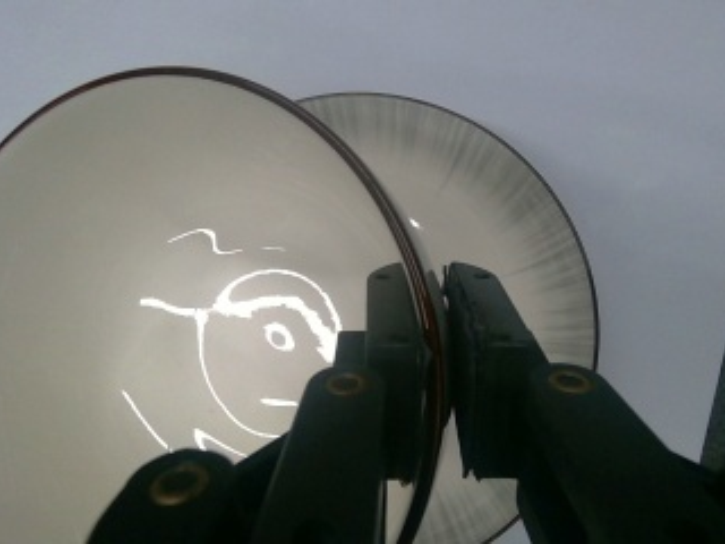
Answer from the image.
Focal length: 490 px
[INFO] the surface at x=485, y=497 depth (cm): 17.1
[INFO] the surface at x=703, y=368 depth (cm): 19.0
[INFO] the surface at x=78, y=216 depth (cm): 11.3
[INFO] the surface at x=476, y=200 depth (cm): 18.7
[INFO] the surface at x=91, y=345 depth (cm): 14.4
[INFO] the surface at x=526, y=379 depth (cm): 6.9
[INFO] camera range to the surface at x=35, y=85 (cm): 25.4
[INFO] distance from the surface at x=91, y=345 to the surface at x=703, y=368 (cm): 22.0
